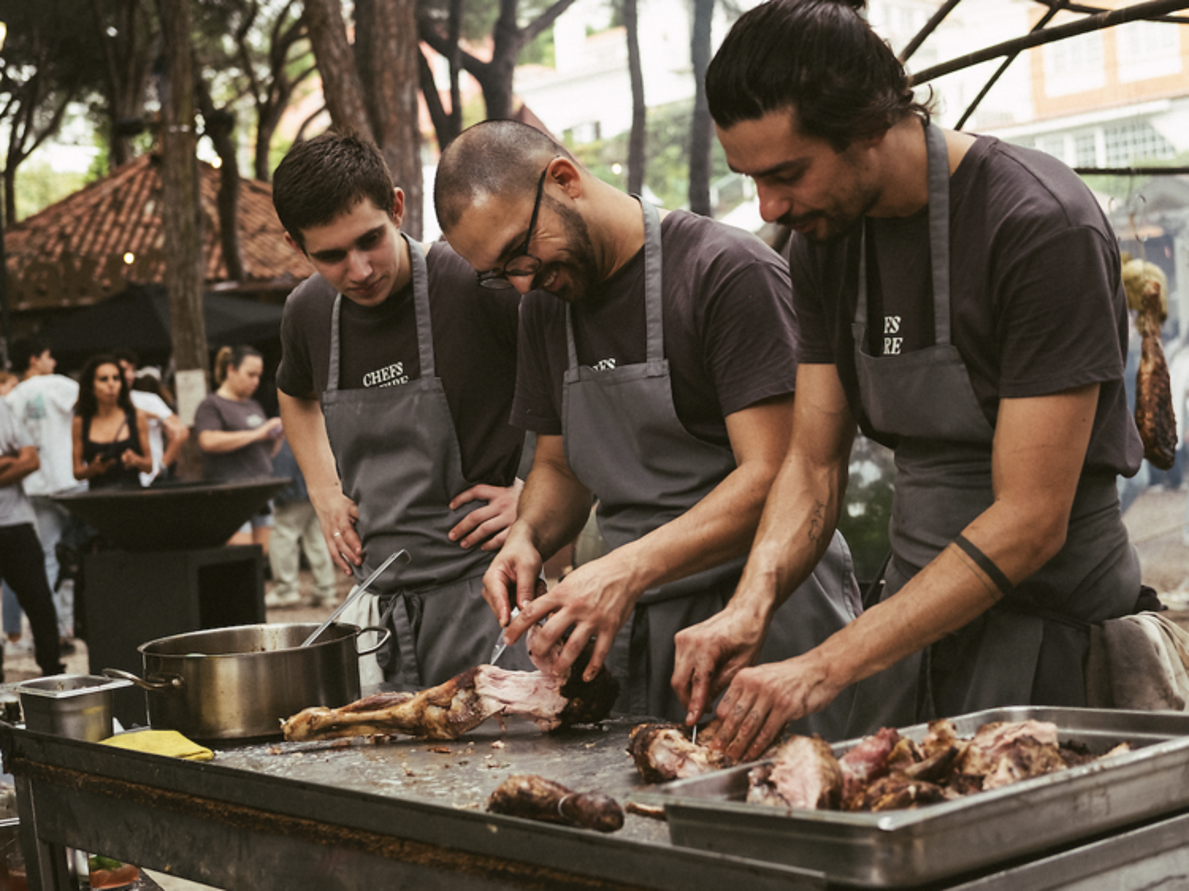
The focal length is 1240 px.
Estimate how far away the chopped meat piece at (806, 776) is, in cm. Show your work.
Opposite edges: (769, 776), (843, 777)
Real size: about 8.5 cm
Size in pixels = sqrt((843 - 769)^2 + (777 - 776)^2) = 74 px
Depth = focal length * real size / size in pixels = 1240 * 8.5 / 74 = 142.4 cm
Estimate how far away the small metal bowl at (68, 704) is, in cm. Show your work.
Opposite edges: (17, 690), (113, 708)
Real size: about 17.8 cm
Size in pixels = sqrt((113 - 17)^2 + (708 - 690)^2) = 98 px
Depth = focal length * real size / size in pixels = 1240 * 17.8 / 98 = 225.2 cm
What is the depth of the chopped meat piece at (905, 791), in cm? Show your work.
Opposite edges: (864, 799), (943, 788)
Real size: about 8.6 cm
Size in pixels = sqrt((943 - 864)^2 + (799 - 788)^2) = 80 px
Depth = focal length * real size / size in pixels = 1240 * 8.6 / 80 = 133.3 cm
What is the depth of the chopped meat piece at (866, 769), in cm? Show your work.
Opposite edges: (895, 728), (842, 807)
Real size: about 11.7 cm
Size in pixels = sqrt((895 - 842)^2 + (807 - 728)^2) = 95 px
Depth = focal length * real size / size in pixels = 1240 * 11.7 / 95 = 152.7 cm
